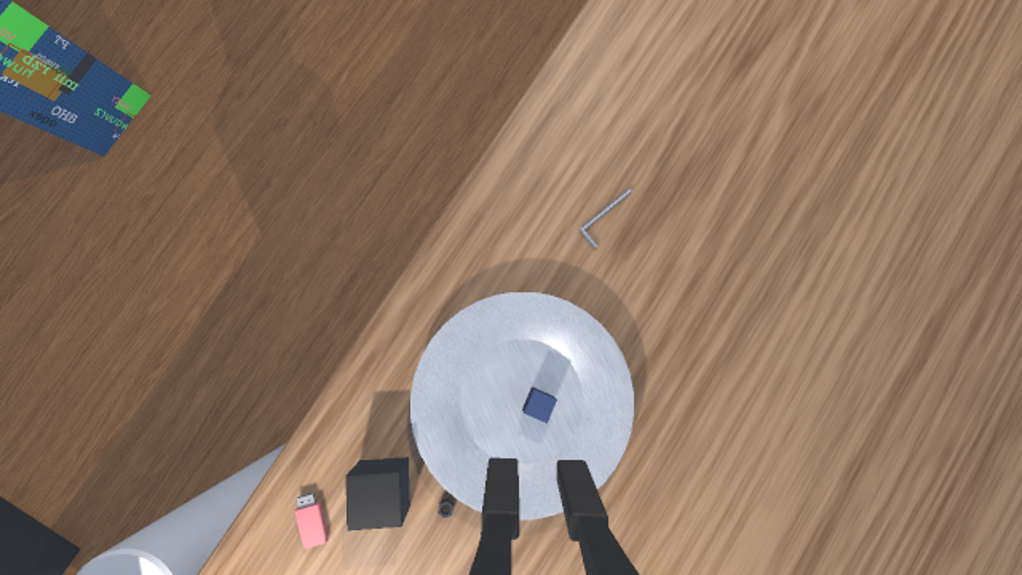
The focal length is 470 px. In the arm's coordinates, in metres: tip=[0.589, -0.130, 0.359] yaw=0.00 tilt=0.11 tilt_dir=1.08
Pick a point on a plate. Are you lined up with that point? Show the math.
Plate: pixel (495, 385)
Going straight down, the gripper lands at: (505, 376)
Offset right in the picture ~ -0.008 m
Offset up in the picture ~ -0.008 m
Picture right, in the arm's axes = (cos(yaw), sin(yaw)) = (cos(0.00), sin(0.00)) = (1.000, 0.000)
Picture up, in the arm's axes = (-sin(yaw), cos(yaw)) = (0.000, 1.000)
Move = offset right * picture right + offset up * picture up = -0.008 * (1.000, 0.000) + (-0.008) * (0.000, 1.000) = (-0.008, -0.008) m
Target = tip + move = (0.589, -0.130) + (-0.008, -0.008) = (0.581, -0.138) m
Distance to move = sqrt((-0.008)**2 + (-0.008)**2) = 0.011 m
Lined up (within 0.02 m)? 0.011 < 0.02, so yes
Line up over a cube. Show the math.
Cube: pixel (538, 404)
Going straight down, the gripper lands at: (505, 376)
Offset right in the picture ~ 0.029 m
Offset up in the picture ~ -0.021 m
Picture right, in the arm's axes = (cos(yaw), sin(yaw)) = (cos(0.00), sin(0.00)) = (1.000, 0.000)
Picture up, in the arm's axes = (-sin(yaw), cos(yaw)) = (0.000, 1.000)
Move = offset right * picture right + offset up * picture up = 0.029 * (1.000, 0.000) + (-0.021) * (0.000, 1.000) = (0.029, -0.021) m
Target = tip + move = (0.589, -0.130) + (0.029, -0.021) = (0.618, -0.151) m
Distance to move = sqrt(0.029**2 + (-0.021)**2) = 0.036 m
Lined up to begin with (within 0.02 m)? 0.036 >= 0.02, so no
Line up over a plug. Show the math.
Plug: pixel (310, 521)
Going straight down, the gripper lands at: (505, 376)
Offset right in the picture ~ -0.161 m
Offset up in the picture ~ -0.124 m
Picture right, in the arm's axes = (cos(yaw), sin(yaw)) = (cos(0.00), sin(0.00)) = (1.000, 0.000)
Picture up, in the arm's axes = (-sin(yaw), cos(yaw)) = (0.000, 1.000)
Move = offset right * picture right + offset up * picture up = -0.161 * (1.000, 0.000) + (-0.124) * (0.000, 1.000) = (-0.161, -0.124) m
Target = tip + move = (0.589, -0.130) + (-0.161, -0.124) = (0.428, -0.254) m
Distance to move = sqrt((-0.161)**2 + (-0.124)**2) = 0.203 m
Lined up to begin with (within 0.02 m)? 0.203 >= 0.02, so no
